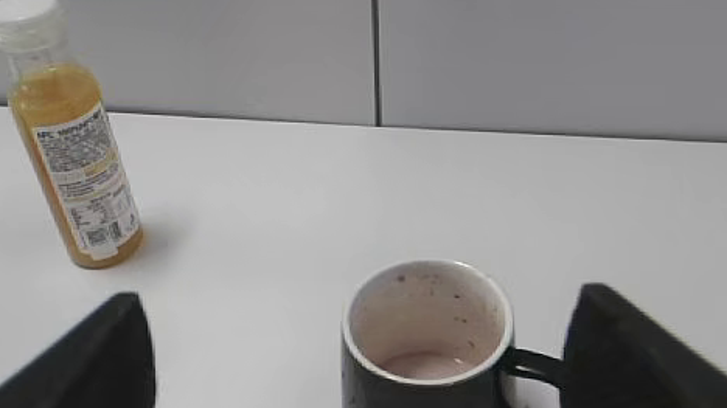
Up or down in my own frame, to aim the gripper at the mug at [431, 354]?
The gripper should go down.
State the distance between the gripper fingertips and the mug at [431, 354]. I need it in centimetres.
The gap is 31.7cm.
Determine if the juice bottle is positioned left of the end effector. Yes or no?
Yes
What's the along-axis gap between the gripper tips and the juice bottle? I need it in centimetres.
Around 33.3cm to go.
